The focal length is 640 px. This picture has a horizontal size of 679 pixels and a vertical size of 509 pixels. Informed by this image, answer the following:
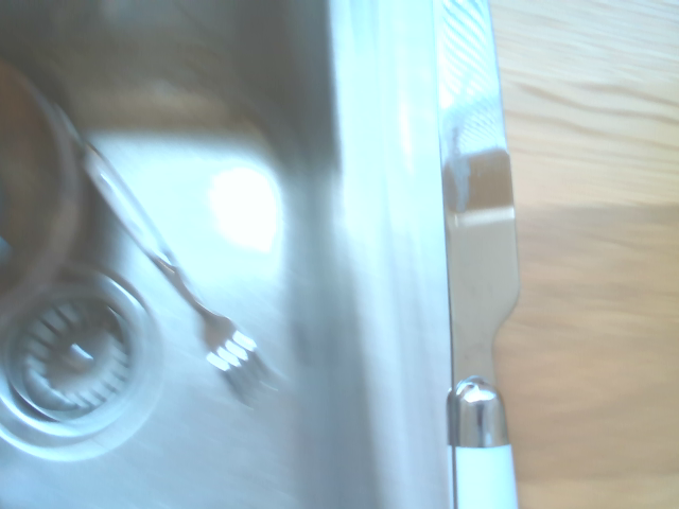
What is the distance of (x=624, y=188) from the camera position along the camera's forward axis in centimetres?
24.4

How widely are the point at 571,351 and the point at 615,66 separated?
11.3 cm

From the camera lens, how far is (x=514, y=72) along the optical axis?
0.823ft

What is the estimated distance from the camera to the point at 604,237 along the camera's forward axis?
240 mm

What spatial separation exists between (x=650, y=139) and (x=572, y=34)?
51 mm

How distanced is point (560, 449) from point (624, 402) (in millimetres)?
29

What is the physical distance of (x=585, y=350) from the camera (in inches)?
9.16

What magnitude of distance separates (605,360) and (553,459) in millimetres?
40

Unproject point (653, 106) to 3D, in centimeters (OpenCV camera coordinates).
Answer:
(12.1, -5.5, 25.2)

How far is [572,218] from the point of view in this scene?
24.1 centimetres

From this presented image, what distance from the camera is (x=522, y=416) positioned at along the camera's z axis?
22.8 centimetres

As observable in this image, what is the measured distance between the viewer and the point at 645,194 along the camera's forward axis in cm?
24.4

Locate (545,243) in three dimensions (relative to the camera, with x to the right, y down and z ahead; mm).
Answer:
(76, -2, 239)

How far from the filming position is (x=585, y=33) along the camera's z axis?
25.6 centimetres

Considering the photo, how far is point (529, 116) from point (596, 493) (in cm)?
13.9

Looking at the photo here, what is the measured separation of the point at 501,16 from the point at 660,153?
3.19 inches

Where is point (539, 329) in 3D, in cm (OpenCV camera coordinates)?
(7.2, 2.9, 23.3)

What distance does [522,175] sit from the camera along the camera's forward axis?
9.57 inches
